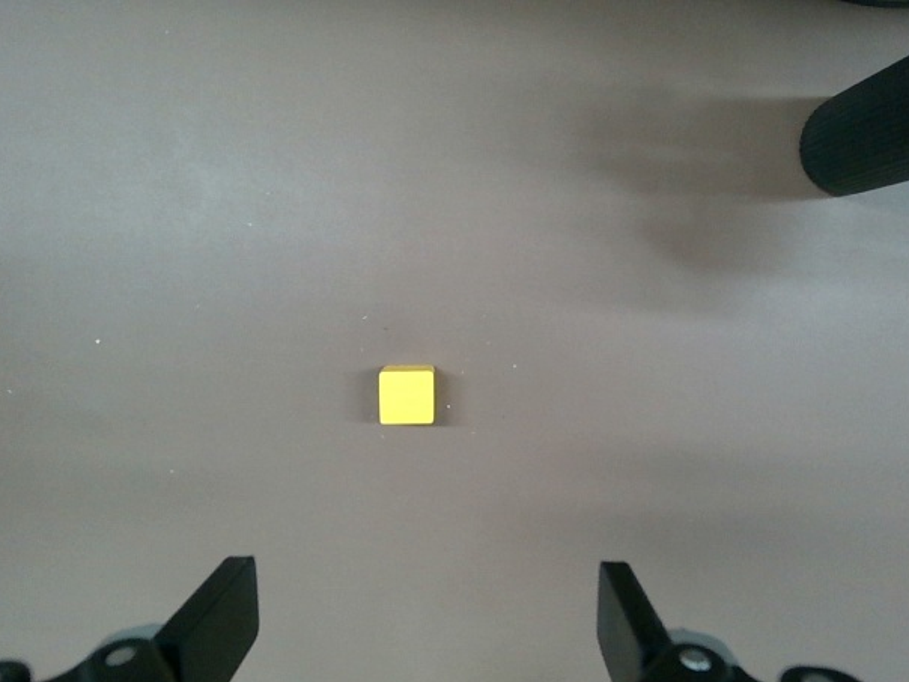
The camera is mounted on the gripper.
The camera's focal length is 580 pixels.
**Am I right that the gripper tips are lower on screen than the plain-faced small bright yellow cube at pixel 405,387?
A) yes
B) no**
A

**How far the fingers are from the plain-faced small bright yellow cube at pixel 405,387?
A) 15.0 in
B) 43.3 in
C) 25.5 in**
A

